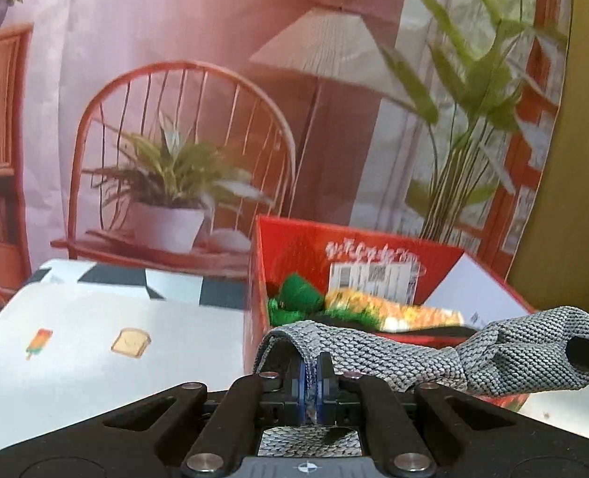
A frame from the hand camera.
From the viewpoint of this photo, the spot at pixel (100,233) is 59.8 centimetres away.
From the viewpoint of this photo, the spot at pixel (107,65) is 48.3 centimetres away.
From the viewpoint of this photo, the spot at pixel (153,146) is 54.9 centimetres away.
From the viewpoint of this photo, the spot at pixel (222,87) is 52.3 centimetres away.
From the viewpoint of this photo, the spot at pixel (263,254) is 43.6 centimetres away.
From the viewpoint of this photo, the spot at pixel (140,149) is 54.8 centimetres away.
